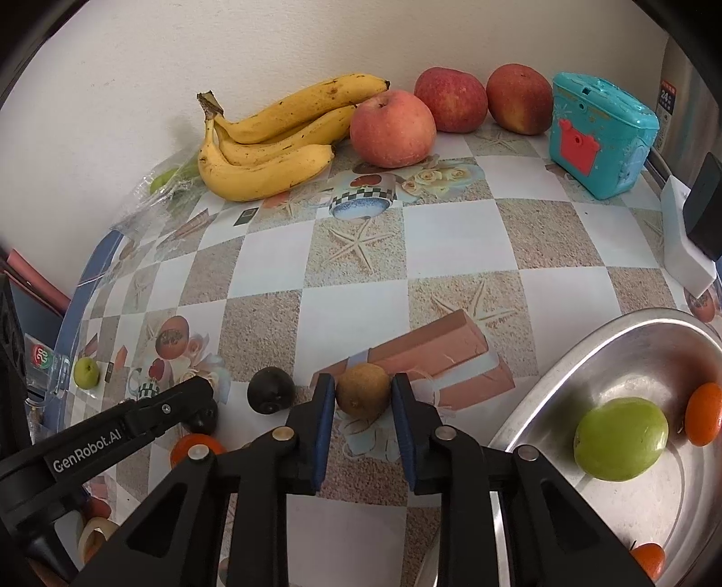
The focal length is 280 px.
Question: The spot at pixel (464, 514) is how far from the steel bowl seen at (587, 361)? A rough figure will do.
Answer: roughly 8cm

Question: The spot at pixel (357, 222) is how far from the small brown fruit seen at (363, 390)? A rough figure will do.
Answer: roughly 12cm

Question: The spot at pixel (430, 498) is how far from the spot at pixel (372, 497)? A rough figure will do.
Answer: roughly 3cm

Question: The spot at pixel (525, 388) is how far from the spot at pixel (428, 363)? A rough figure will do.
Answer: roughly 5cm

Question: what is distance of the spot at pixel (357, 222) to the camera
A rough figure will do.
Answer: Estimated at 19cm.

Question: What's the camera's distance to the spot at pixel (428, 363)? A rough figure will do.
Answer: About 13cm.

